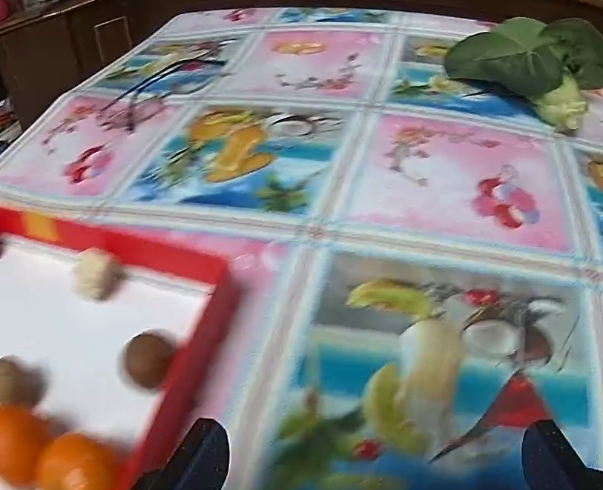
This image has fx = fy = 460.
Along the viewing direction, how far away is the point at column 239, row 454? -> The point at column 239, row 454 sits about 15.5 centimetres away.
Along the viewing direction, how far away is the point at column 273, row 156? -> The point at column 273, row 156 sits about 29.4 centimetres away.
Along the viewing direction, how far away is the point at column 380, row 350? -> The point at column 380, row 350 sits about 18.2 centimetres away.
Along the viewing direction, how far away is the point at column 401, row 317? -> The point at column 401, row 317 sits about 19.3 centimetres away.
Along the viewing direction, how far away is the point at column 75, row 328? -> The point at column 75, row 328 sits about 19.6 centimetres away.
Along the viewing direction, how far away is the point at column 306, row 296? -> The point at column 306, row 296 sits about 20.6 centimetres away.
